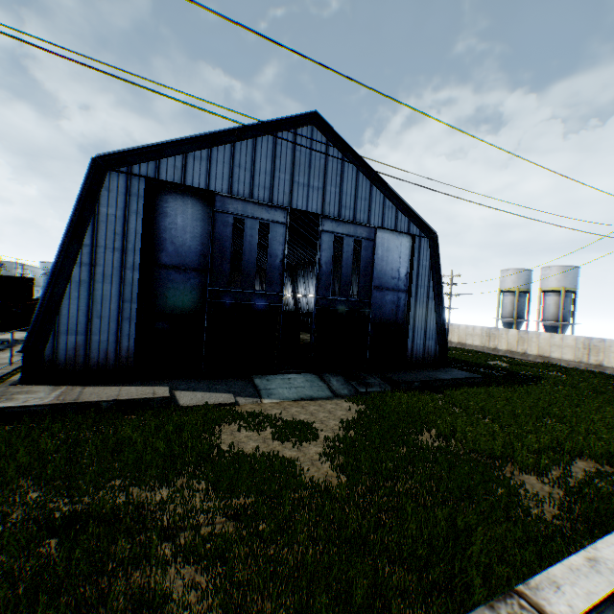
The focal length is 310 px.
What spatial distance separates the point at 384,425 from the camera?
13219 mm

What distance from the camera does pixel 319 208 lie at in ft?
67.5

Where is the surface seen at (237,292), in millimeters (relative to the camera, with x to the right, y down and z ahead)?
(-4124, -882, 18203)

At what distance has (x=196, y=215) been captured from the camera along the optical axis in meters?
17.7

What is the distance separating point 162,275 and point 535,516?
18106 mm

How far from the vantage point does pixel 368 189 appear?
22.2 meters

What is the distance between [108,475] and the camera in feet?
27.3

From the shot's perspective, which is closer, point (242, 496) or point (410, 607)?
point (410, 607)

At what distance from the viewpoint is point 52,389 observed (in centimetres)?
1352

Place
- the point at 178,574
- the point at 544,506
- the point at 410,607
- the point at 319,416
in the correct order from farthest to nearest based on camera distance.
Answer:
the point at 319,416
the point at 544,506
the point at 178,574
the point at 410,607

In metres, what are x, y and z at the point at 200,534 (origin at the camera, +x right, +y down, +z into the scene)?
(-2.20, 4.73, 6.38)

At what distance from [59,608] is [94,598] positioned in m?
0.47

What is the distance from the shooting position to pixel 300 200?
19.9 m

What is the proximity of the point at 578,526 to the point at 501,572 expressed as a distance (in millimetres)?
3562

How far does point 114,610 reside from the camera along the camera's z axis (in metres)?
4.79

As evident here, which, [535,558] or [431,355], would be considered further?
[431,355]

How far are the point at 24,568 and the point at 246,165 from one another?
18.4 meters

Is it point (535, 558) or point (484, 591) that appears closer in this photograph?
point (484, 591)

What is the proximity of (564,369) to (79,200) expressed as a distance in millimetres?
42467

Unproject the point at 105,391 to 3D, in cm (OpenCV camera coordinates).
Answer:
(-904, 380, 1374)

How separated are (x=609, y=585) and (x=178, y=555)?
7.07 metres

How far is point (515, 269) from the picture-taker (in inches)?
1811

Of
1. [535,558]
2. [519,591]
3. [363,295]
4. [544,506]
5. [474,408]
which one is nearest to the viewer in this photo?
[519,591]
